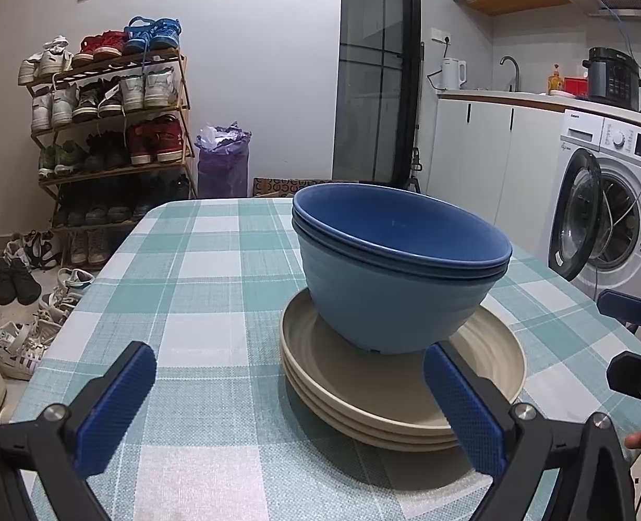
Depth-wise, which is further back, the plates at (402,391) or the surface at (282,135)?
the surface at (282,135)

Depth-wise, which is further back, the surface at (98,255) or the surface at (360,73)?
the surface at (360,73)

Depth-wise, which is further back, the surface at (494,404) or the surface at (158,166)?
the surface at (158,166)

